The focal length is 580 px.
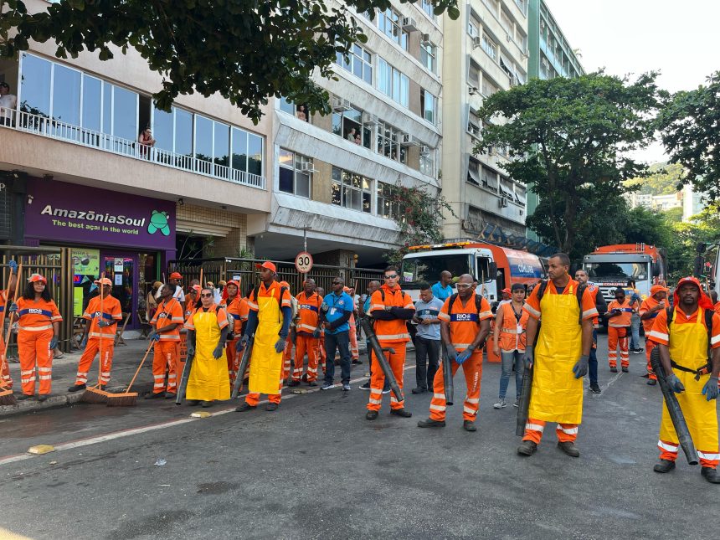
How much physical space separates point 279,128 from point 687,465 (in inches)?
670

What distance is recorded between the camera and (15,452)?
226 inches

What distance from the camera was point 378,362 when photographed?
7406mm

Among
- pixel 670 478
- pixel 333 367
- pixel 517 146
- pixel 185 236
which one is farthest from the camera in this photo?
pixel 517 146

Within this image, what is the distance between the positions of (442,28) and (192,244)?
20.7m

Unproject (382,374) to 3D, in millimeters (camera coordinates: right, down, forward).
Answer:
(283, 1334, 7422)

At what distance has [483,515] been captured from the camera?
406 centimetres

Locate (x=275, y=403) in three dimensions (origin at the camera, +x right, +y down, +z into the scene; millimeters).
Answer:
(-1130, 1798, 7816)

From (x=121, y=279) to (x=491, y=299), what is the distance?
10240 mm

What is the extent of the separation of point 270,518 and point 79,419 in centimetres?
457

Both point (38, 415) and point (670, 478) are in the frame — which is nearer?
point (670, 478)

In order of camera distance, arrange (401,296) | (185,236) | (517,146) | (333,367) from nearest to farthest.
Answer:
(401,296) → (333,367) → (185,236) → (517,146)

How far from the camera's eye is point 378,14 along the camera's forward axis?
25.4 meters

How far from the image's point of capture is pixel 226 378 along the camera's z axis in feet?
27.6

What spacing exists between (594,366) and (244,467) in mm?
6360

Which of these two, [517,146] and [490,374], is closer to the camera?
[490,374]

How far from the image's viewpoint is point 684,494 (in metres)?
4.67

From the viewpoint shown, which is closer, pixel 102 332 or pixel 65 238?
pixel 102 332

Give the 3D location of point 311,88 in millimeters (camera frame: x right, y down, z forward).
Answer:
(-785, -2962, 9492)

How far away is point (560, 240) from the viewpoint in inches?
1277

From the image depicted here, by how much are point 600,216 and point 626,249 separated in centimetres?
1347

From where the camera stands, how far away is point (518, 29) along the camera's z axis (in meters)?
44.0

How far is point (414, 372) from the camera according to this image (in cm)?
1179
